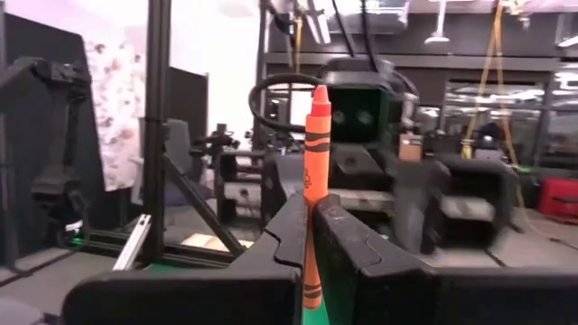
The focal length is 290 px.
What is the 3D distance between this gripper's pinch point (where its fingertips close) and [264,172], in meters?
0.087

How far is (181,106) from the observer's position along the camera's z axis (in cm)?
298.6

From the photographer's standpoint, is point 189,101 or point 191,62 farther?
point 191,62

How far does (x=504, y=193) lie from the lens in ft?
0.557

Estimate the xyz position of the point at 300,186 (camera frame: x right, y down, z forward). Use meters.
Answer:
(0.008, 0.014, 0.174)

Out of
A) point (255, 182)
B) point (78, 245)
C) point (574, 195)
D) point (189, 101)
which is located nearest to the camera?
point (255, 182)

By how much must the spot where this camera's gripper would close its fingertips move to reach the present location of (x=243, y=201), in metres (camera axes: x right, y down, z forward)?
(-0.041, 0.010, 0.102)

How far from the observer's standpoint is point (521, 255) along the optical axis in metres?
2.770

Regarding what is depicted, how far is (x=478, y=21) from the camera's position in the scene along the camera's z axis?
3946 mm

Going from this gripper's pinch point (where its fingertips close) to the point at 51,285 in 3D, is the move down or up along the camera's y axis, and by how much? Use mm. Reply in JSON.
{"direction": "down", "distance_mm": 212}

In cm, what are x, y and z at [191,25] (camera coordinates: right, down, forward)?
(-111.6, -161.3, 344.5)

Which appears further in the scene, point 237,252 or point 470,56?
point 470,56

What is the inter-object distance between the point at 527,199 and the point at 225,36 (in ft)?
15.319

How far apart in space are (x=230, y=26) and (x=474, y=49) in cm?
336.4

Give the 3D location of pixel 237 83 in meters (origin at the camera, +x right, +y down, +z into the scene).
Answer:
(-0.694, -1.107, 4.126)

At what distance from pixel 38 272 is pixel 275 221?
0.736m

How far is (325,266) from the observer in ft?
0.279

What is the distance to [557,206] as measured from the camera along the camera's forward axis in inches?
151.11

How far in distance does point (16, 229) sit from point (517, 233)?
4.390m

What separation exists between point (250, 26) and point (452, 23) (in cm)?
283.3

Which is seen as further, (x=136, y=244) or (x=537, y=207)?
(x=537, y=207)

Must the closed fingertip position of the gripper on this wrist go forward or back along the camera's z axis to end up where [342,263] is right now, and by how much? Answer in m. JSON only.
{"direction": "back", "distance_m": 0.041}

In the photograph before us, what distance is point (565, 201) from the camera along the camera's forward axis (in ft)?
12.483

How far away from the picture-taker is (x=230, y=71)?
13.203 ft

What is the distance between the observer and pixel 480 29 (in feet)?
12.966

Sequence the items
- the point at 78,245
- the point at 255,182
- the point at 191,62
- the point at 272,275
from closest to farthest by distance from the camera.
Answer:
the point at 272,275
the point at 255,182
the point at 78,245
the point at 191,62

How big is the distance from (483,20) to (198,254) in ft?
15.924
